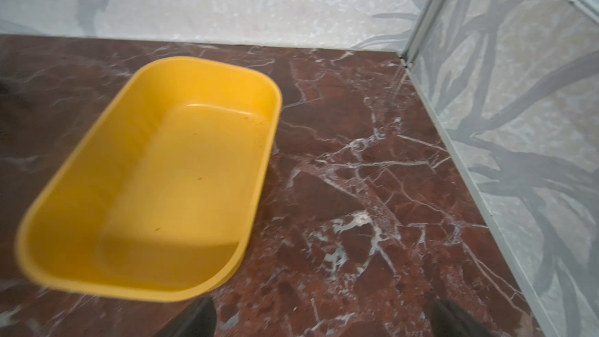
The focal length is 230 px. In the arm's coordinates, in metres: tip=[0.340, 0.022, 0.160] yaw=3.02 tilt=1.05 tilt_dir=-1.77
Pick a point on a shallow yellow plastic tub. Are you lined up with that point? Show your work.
Shallow yellow plastic tub: at (135, 227)
Going straight down, the gripper lands at: (301, 325)
Offset right in the picture ≈ -0.172 m
Offset up in the picture ≈ 0.076 m
Picture right, in the arm's axes = (cos(yaw), sin(yaw)) = (cos(3.02), sin(3.02)) = (-0.993, 0.121)
Picture up, in the arm's axes = (-sin(yaw), cos(yaw)) = (-0.121, -0.993)
Move = offset right × picture right + offset up × picture up = -0.172 × (-0.993, 0.121) + 0.076 × (-0.121, -0.993) = (0.162, -0.096) m
Goal = tip + move = (0.340, 0.022) + (0.162, -0.096) = (0.502, -0.074) m
Distance to move = √(0.162² + (-0.096)²) = 0.188 m
Lined up (within 0.02 m)? 0.188 ≥ 0.02, so no
